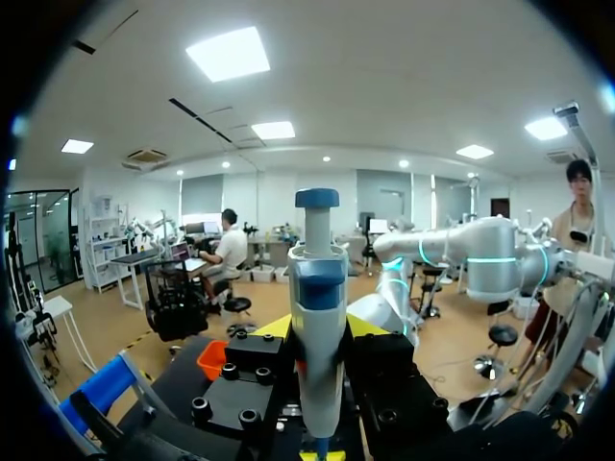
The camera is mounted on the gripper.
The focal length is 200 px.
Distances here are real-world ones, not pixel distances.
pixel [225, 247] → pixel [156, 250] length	3.7 ft.
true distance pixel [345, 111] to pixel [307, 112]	1.7 ft.
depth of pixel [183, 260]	5.1 ft.
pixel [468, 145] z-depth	8.7 ft.
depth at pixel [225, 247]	7.7 ft.
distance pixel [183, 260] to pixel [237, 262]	3.0 ft.
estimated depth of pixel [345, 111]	7.4 ft.
